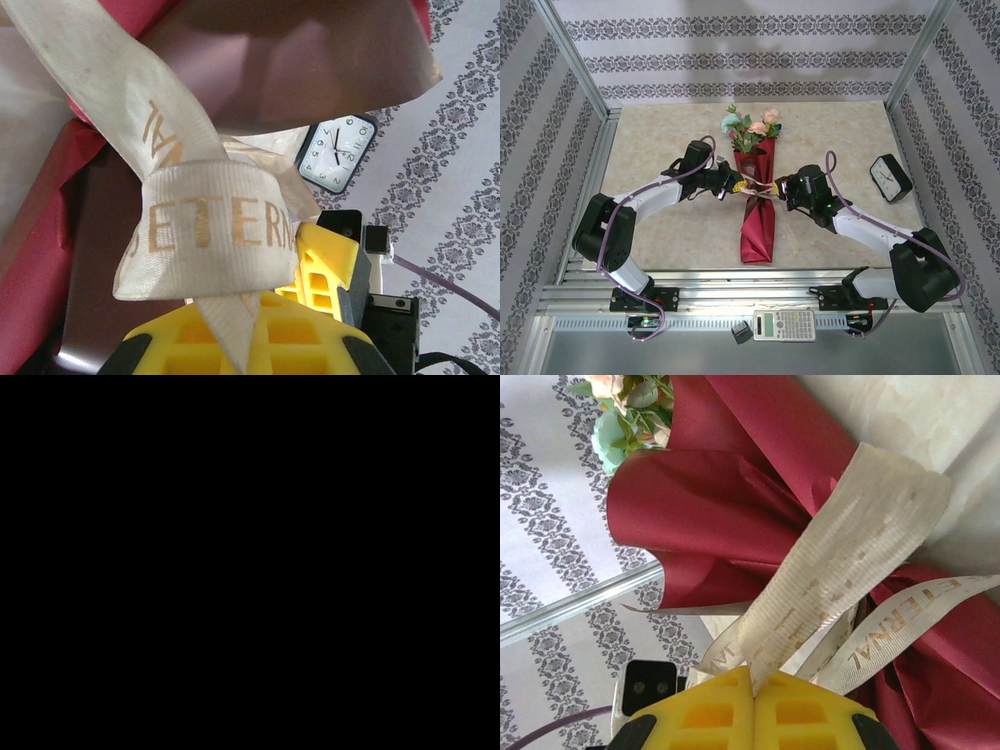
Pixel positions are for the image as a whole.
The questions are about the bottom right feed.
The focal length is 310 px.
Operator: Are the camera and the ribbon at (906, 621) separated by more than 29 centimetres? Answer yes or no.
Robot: no
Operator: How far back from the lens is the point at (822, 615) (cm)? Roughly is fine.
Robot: about 7 centimetres
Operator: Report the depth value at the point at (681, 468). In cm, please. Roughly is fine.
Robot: about 16 centimetres
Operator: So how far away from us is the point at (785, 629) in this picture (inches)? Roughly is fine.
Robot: about 3 inches
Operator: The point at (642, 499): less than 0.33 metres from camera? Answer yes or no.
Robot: yes
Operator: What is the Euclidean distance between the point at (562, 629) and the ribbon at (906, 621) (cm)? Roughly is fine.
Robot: about 85 centimetres
